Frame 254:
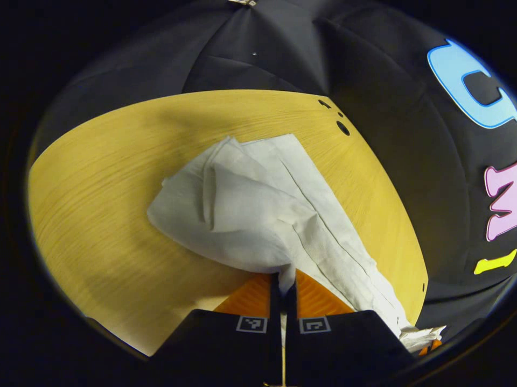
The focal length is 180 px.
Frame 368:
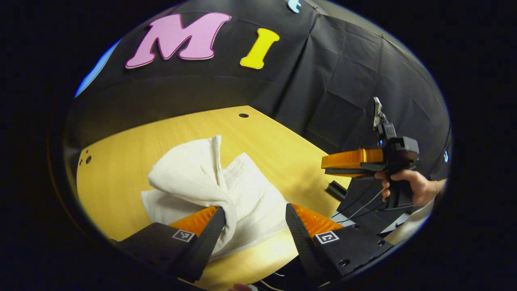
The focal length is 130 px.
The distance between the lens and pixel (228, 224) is 13.0 centimetres.
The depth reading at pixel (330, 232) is 6.2 centimetres.
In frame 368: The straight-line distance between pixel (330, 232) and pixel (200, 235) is 9.6 centimetres.
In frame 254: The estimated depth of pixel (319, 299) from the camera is 7.8 centimetres.
